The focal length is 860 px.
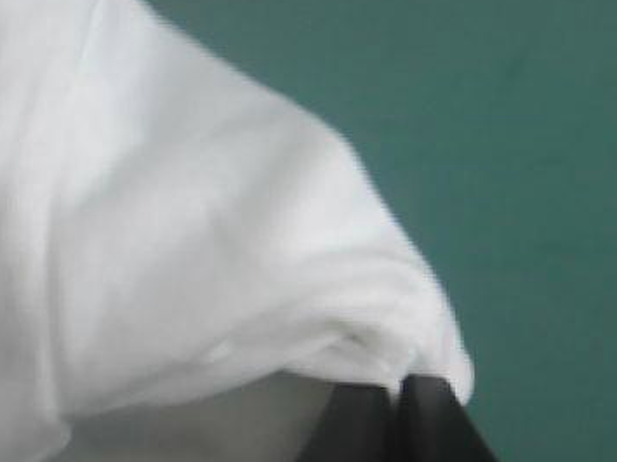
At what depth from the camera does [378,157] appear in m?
0.195

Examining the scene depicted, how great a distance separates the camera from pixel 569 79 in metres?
0.203

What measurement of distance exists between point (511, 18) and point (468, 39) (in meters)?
0.012

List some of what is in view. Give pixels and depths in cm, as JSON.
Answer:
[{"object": "T-shirt", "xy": [33, 183], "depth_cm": 16.0}]

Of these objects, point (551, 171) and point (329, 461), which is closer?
point (329, 461)

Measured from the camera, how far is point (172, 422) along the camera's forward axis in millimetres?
153

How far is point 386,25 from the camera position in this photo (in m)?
0.195

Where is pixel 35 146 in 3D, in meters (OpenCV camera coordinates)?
(-0.050, -0.015, 0.162)

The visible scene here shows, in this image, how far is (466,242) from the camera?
0.200 m

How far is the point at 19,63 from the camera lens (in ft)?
0.543

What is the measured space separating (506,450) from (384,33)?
10.3cm

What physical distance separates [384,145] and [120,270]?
71mm

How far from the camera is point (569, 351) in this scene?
208mm

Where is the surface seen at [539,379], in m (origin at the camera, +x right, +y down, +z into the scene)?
(0.056, 0.036, 0.207)

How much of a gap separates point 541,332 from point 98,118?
0.373ft

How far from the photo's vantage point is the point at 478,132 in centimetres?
19.9
